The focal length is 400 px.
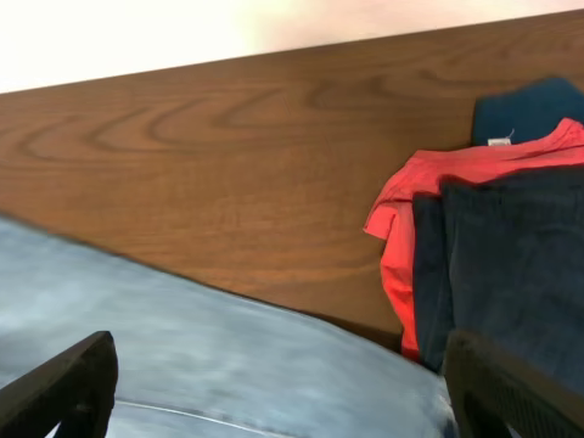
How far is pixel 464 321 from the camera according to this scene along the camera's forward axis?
16.60 inches

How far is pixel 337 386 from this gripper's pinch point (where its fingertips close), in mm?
418

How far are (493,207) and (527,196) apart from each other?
0.153ft

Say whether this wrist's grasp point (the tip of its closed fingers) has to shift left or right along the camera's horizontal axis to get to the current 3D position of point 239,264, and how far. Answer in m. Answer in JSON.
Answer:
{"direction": "left", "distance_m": 0.066}

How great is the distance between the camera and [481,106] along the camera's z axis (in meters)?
0.55

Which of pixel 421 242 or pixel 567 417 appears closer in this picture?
pixel 567 417

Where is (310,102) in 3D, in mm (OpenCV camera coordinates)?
(27, -169, 574)

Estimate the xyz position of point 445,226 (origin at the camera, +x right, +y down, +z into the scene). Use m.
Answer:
(0.181, 0.009, 0.471)

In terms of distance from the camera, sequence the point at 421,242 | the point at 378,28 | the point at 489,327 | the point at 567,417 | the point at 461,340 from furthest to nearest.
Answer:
1. the point at 378,28
2. the point at 421,242
3. the point at 489,327
4. the point at 461,340
5. the point at 567,417

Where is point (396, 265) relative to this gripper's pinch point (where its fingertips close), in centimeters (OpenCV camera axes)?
(12.8, 2.2, 38.5)

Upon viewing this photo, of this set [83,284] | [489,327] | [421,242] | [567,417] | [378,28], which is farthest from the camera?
[378,28]

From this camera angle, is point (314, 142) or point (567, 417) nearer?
point (567, 417)

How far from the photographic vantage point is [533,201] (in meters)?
0.48

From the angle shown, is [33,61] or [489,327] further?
[33,61]

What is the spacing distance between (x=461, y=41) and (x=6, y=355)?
0.77 metres

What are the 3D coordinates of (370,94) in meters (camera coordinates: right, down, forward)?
(0.113, -0.180, 0.572)

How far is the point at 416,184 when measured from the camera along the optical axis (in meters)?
0.51

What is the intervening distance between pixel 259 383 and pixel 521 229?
36.2cm

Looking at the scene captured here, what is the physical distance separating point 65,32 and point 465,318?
0.61 m

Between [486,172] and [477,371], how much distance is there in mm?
479

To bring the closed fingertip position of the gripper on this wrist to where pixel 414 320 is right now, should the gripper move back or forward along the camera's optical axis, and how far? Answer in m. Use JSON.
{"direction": "forward", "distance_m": 0.361}

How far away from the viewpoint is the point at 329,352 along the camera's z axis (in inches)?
19.08

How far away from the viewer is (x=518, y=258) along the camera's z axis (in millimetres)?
457

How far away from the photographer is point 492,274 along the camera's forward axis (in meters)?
0.44

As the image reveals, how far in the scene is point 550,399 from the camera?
63mm

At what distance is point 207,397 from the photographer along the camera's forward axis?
1.573 feet

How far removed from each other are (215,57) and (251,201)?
23.4 centimetres
